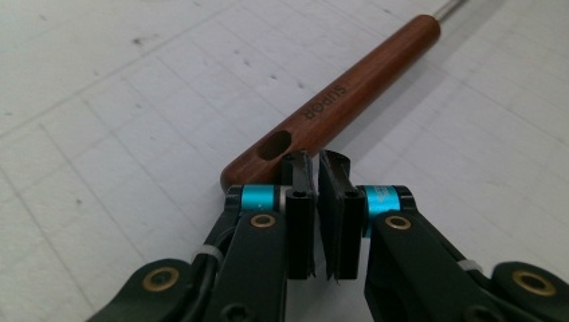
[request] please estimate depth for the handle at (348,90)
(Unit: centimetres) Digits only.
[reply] 10.5
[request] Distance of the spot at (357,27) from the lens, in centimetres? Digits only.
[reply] 16.3
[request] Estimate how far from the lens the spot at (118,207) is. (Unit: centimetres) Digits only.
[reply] 11.0
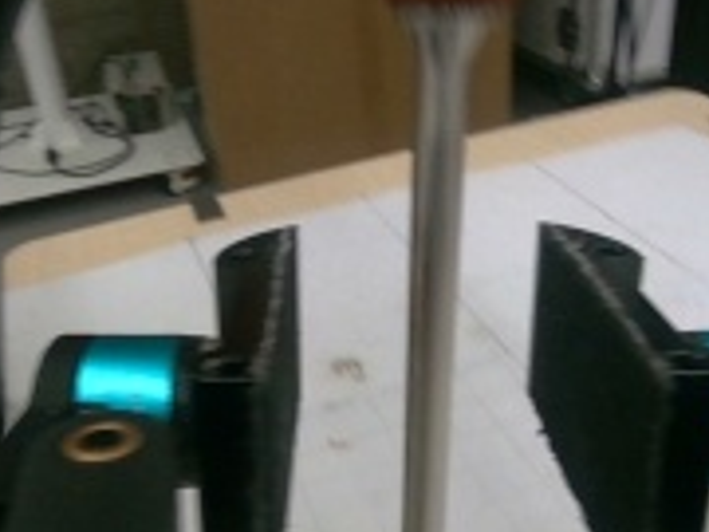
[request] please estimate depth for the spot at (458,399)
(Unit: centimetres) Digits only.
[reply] 40.8
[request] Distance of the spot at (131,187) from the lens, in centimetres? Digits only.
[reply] 209.0
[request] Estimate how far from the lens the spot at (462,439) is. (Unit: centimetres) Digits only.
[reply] 38.5
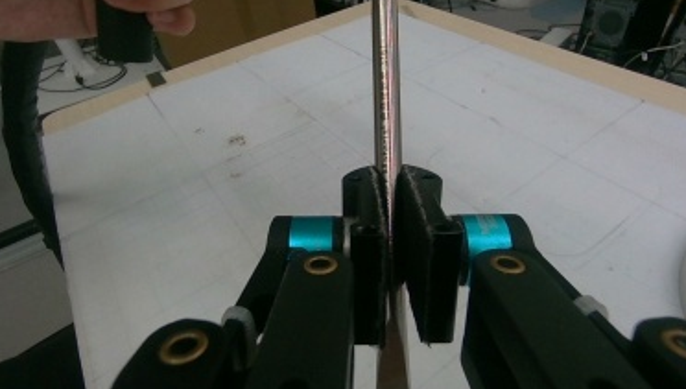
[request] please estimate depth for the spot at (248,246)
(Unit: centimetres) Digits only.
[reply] 29.8
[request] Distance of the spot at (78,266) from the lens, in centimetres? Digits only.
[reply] 30.3
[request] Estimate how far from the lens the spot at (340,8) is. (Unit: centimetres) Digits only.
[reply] 218.9
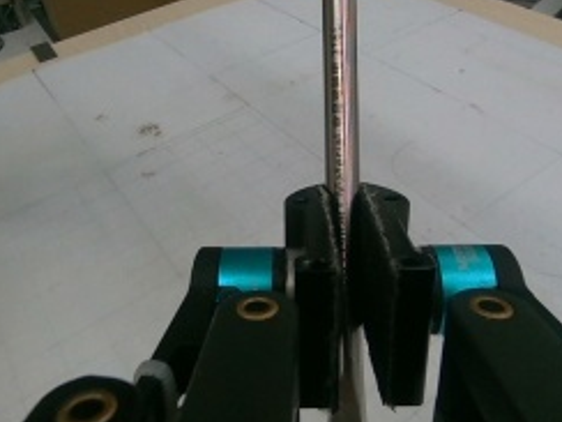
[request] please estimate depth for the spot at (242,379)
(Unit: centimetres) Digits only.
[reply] 5.7
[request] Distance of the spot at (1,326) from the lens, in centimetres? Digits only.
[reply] 27.4
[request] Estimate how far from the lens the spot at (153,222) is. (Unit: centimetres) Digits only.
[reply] 32.0
